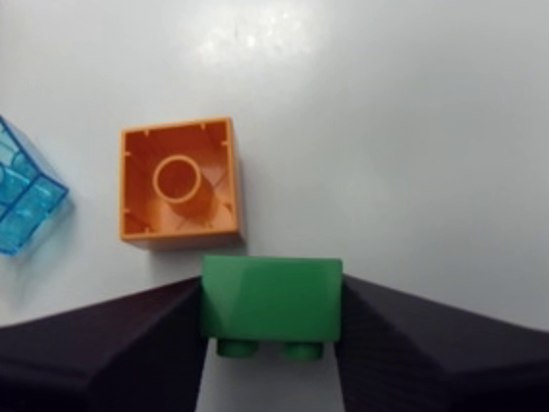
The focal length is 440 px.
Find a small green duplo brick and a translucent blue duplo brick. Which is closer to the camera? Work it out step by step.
Small green duplo brick: pixel (272, 297), depth ≈ 9.5 cm
Translucent blue duplo brick: pixel (2, 187), depth ≈ 11.8 cm
Compare the depths: 9.5 < 11.8
Answer: small green duplo brick
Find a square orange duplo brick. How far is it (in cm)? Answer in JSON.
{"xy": [183, 185], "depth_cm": 12.0}
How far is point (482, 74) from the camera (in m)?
0.144
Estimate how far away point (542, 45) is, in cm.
14.7
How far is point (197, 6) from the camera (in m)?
0.158
